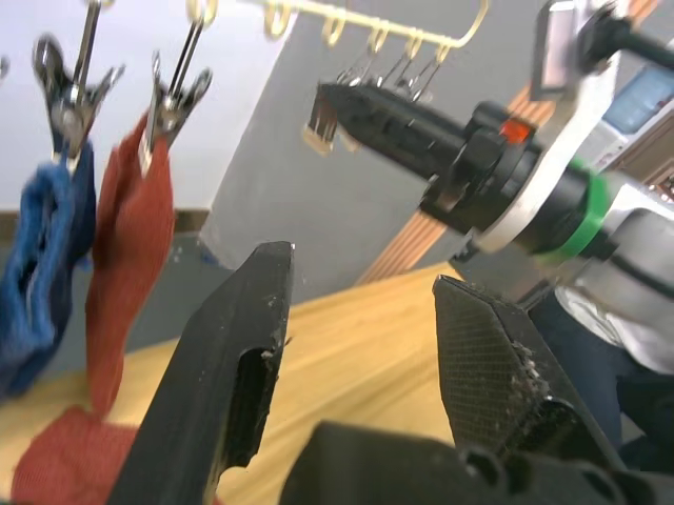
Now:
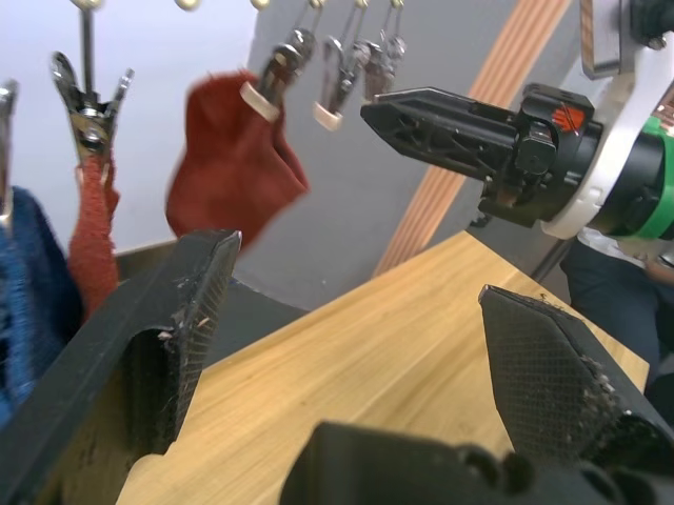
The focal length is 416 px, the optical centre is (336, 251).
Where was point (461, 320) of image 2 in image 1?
[427, 341]
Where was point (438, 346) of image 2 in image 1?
[402, 360]
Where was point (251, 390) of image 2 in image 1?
hidden
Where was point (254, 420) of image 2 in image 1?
hidden
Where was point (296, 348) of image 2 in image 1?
hidden
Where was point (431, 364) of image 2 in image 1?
[393, 375]
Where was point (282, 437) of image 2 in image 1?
hidden
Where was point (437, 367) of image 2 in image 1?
[398, 379]
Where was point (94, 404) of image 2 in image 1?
on the gripper
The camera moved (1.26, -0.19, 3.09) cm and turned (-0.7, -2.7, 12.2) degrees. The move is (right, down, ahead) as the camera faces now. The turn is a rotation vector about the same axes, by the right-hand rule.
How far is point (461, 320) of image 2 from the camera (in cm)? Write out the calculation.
In image 1: (427, 341)
Lens distortion: small
Corrected for the turn = (427, 341) rotated by (0.7, 2.7, -12.2) degrees = (464, 313)
Disparity in y = 313 - 320 = -7 px, too small to triangulate
Depth by eye ≈ 40.8 cm
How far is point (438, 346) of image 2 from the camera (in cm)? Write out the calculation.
In image 1: (402, 360)
Lens distortion: small
Corrected for the turn = (402, 360) rotated by (0.7, 2.7, -12.2) degrees = (443, 337)
Disparity in y = 337 - 346 = -9 px, too small to triangulate
Depth by eye ≈ 37.8 cm
